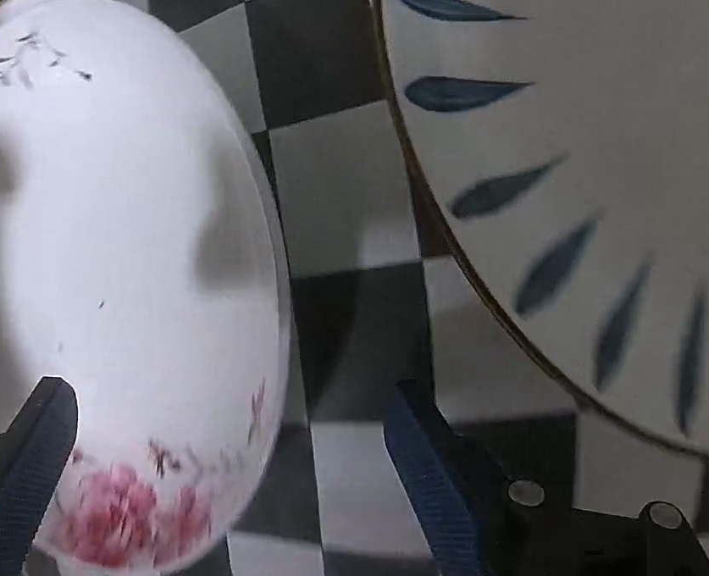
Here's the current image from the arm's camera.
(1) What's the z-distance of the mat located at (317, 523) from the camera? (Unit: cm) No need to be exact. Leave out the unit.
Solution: 17
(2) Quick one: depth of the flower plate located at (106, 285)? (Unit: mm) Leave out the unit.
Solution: 190
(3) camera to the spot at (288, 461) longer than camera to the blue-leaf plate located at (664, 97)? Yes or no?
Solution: yes
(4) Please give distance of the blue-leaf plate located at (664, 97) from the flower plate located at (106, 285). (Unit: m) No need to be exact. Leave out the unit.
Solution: 0.20
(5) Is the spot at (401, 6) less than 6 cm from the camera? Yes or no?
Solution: no
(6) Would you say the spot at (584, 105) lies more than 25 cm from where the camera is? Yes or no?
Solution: no
